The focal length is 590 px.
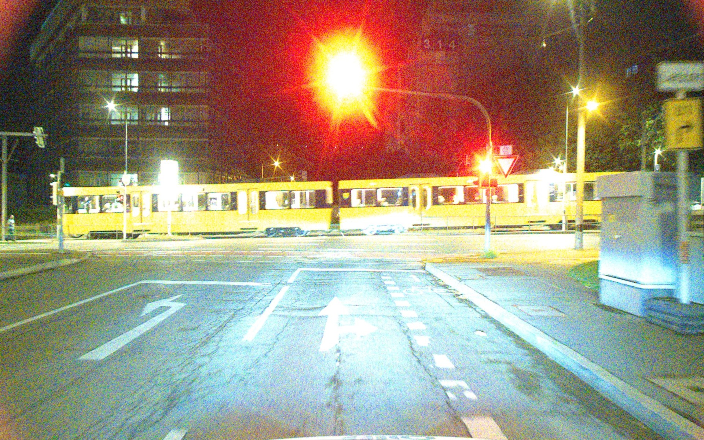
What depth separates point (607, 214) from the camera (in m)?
9.11

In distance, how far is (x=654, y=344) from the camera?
6.18m

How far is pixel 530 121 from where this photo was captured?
63.3 metres

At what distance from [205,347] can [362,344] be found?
5.73ft

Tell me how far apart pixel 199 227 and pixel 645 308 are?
3406cm

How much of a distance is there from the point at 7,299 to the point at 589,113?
65.7 feet

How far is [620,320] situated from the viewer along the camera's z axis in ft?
24.9

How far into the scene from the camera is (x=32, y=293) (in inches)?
415

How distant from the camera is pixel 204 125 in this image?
71140 mm

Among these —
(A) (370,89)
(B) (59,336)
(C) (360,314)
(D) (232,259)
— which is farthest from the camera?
(A) (370,89)

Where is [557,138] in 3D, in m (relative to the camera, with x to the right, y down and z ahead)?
(20.38, -7.61, 60.28)

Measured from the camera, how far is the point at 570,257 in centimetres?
1770

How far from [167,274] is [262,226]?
80.9 ft

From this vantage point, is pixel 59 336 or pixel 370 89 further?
pixel 370 89

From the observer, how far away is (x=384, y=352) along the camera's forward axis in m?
6.46

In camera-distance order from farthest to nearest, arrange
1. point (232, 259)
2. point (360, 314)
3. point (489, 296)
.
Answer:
1. point (232, 259)
2. point (489, 296)
3. point (360, 314)

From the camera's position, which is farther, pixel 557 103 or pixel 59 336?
pixel 557 103

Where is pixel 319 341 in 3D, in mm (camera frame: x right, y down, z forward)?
(-447, 1398, 6934)

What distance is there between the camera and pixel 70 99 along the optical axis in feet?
233

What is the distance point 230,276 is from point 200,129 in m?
60.5

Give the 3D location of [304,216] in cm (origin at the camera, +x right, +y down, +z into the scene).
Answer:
(-341, 0, 3828)

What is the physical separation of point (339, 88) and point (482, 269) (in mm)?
8565

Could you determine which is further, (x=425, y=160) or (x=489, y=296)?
(x=425, y=160)
